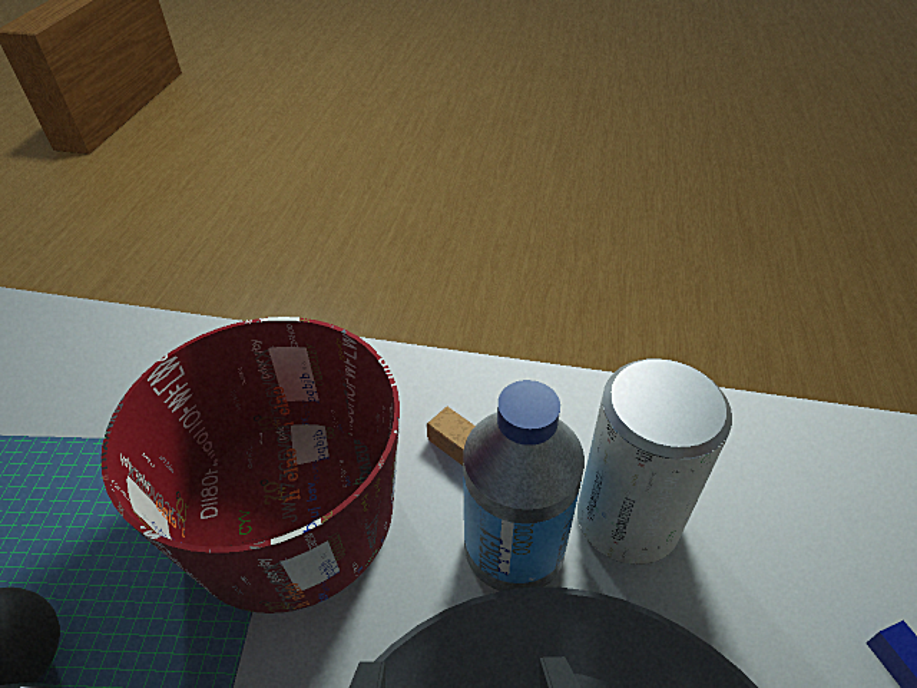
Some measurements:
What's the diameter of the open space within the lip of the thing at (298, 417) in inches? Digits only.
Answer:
6.0
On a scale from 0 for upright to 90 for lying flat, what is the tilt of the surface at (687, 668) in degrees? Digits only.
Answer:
55
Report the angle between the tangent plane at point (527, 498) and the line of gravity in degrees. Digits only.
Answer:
34
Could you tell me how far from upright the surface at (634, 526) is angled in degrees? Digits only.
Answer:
0
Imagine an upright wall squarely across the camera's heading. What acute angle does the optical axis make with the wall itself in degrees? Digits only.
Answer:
44
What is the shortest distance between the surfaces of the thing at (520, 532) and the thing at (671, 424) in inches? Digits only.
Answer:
0.5
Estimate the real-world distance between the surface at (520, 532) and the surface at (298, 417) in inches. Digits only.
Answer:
7.9
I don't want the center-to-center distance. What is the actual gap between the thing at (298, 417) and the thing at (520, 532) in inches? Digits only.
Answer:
1.5
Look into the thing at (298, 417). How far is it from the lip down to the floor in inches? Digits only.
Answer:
3.7
